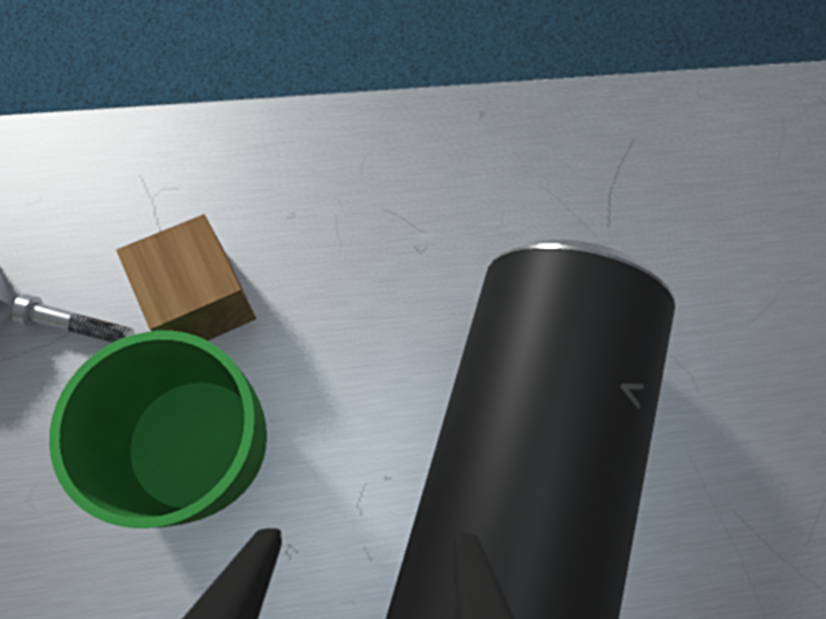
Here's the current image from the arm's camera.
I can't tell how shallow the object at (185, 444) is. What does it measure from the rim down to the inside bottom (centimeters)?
3.7
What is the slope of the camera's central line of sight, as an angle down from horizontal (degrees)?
71
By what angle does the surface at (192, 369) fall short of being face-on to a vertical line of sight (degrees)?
83
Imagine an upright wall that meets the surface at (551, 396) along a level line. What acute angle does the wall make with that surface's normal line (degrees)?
12
